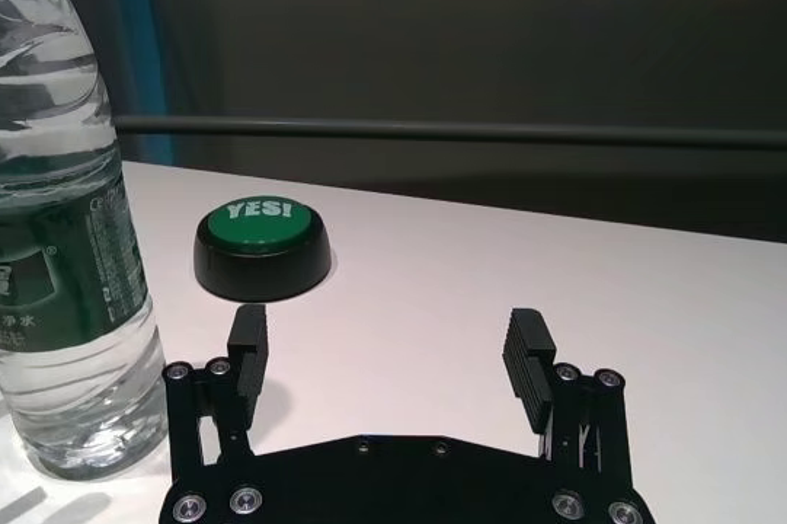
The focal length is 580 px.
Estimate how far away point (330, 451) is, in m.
0.111
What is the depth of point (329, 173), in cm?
102.4
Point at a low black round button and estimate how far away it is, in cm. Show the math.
Position in the image: (261, 246)
Edges: (194, 248), (329, 248)
Size in the image = 329 − 194 = 135 px
Real size ≈ 8.2 cm
Depth = focal length × real size ÷ size in the image = 580 × 8.2 ÷ 135 = 35.2 cm
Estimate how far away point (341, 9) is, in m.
0.865
